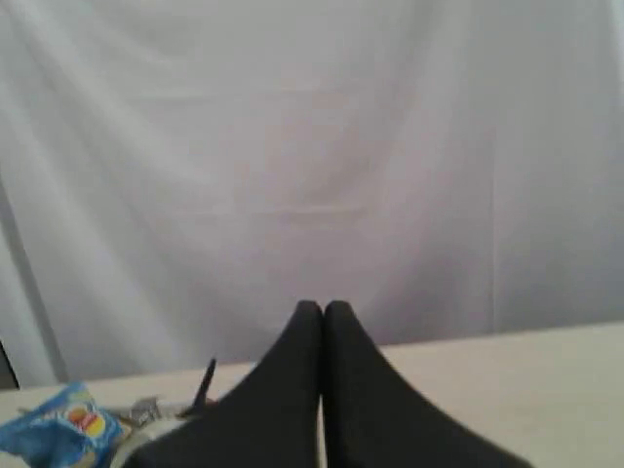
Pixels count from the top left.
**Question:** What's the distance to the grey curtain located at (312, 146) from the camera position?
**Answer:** The depth is 71 cm.

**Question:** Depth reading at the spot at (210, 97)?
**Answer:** That's 69 cm.

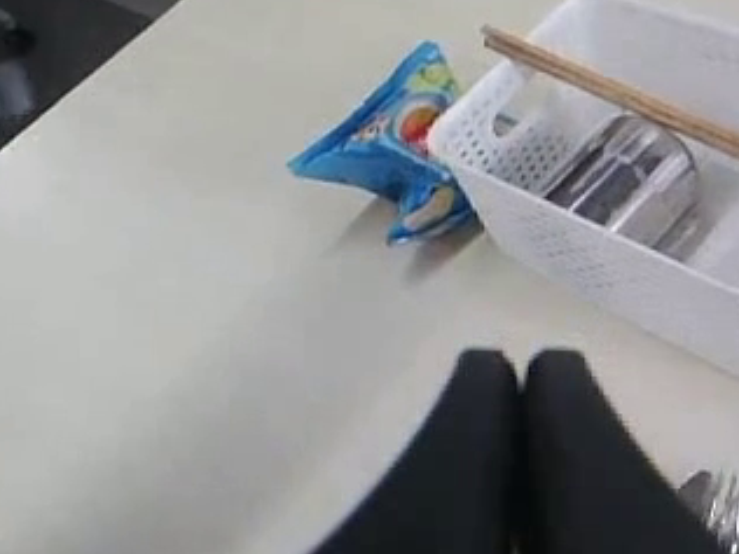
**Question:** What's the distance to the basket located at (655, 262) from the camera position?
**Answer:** The depth is 51 cm.

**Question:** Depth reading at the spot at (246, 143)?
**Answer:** That's 81 cm.

